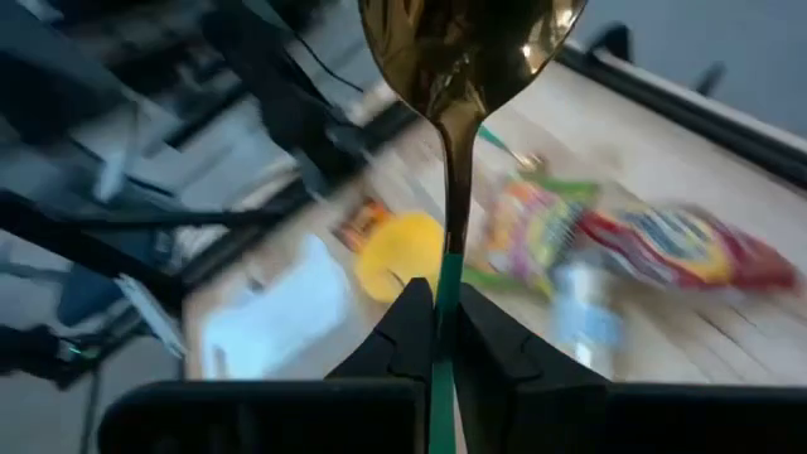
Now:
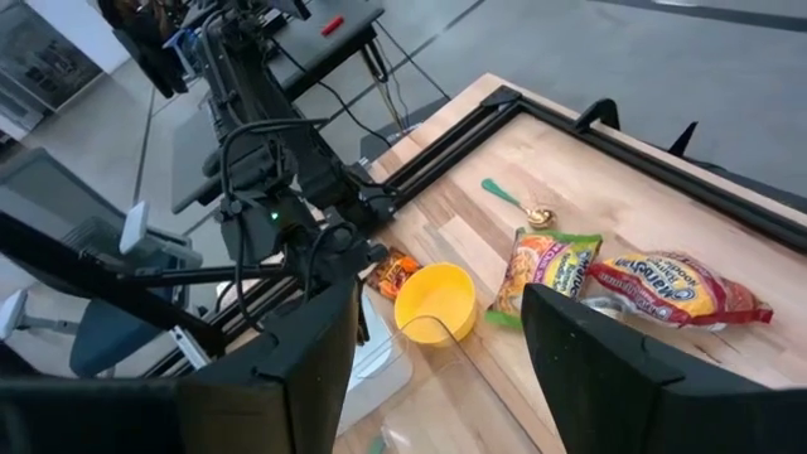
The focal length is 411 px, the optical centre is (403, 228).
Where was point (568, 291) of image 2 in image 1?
[555, 248]
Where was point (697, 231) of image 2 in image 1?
[716, 180]
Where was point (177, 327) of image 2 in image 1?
[125, 276]
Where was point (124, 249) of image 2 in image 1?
[103, 197]
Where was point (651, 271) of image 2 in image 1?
[656, 226]
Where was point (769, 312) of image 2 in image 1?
[797, 277]
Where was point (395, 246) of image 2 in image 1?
[366, 193]
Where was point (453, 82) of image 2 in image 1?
hidden
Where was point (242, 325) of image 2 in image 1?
[201, 277]
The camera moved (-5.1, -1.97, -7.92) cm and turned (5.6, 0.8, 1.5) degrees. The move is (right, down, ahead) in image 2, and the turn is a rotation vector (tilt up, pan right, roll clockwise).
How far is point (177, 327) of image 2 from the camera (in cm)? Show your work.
In image 1: (125, 276)
Lens distortion: small
With the camera's turn undone = (125, 276) rotated by (-5.6, -0.8, -1.5) degrees = (114, 326)
Parallax in x = 114 - 177 = -63 px
Pixels from centre = 114 - 403 = -289 px
Depth = (focal length · move right - pixels from centre · move ahead) / parallax = (411 · (-5.1) - (-289) · (-7.92)) / (-63) = (-2096.1 - 2288.88) / (-63) = -4384.98 / (-63) = 69.6 cm
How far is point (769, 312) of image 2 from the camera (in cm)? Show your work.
In image 1: (797, 277)
Lens distortion: small
With the camera's turn undone = (797, 277) rotated by (-5.6, -0.8, -1.5) degrees = (794, 307)
Parallax in x = 794 - 769 = 25 px
Pixels from centre = 794 - 403 = 391 px
Depth = (focal length · move right - pixels from centre · move ahead) / parallax = (411 · (-5.1) - 391 · (-7.92)) / 25 = (-2096.1 - (-3096.72)) / 25 = 1000.62 / 25 = 40.0 cm
